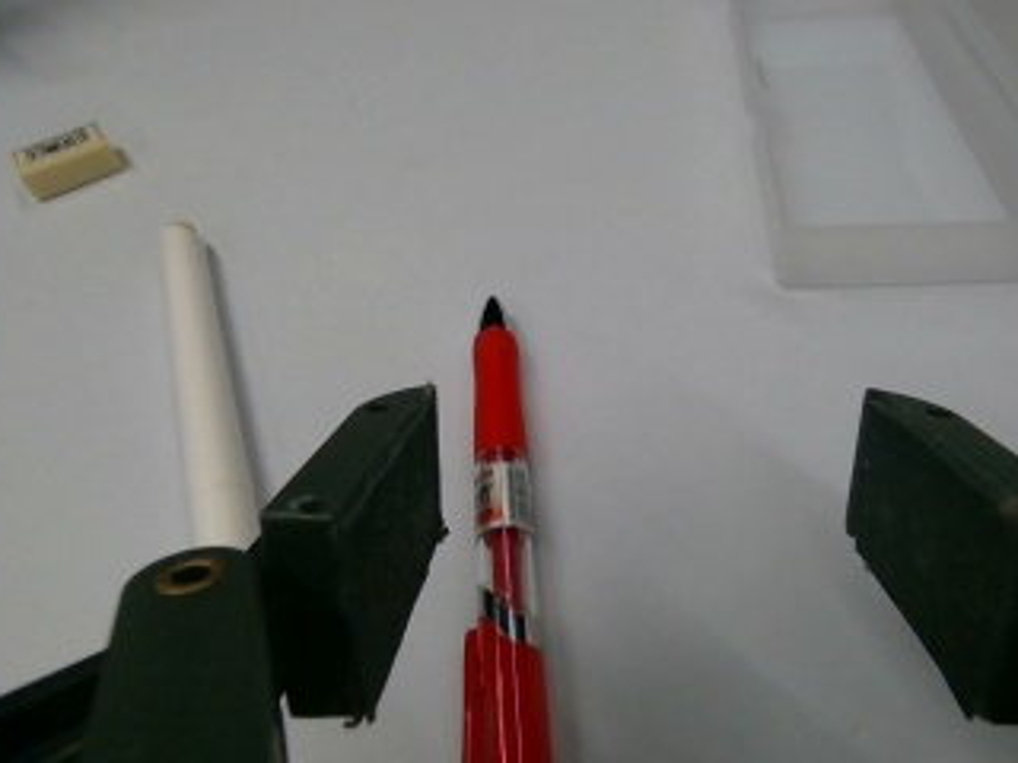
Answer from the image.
For my lab report, what is the width of the small beige eraser? A rough figure will do.
2 centimeters

Depth of the white stick from the viewer? A rough figure will do.
17 centimeters

Say the depth of the red pen. A rough figure will do.
14 centimeters

